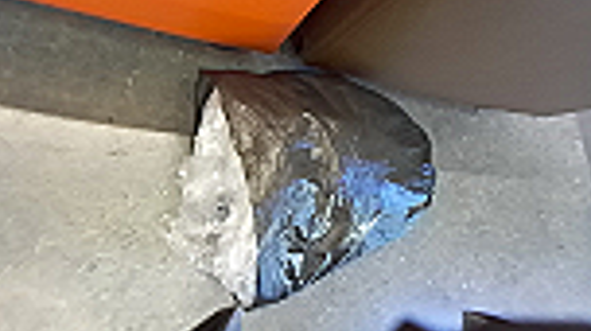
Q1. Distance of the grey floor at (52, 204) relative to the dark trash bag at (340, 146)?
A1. 39.2 centimetres.

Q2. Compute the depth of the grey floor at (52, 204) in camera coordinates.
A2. 47.2 centimetres.

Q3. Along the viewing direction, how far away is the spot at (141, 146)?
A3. 52.5 centimetres.

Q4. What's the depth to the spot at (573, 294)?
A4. 91.6 centimetres.

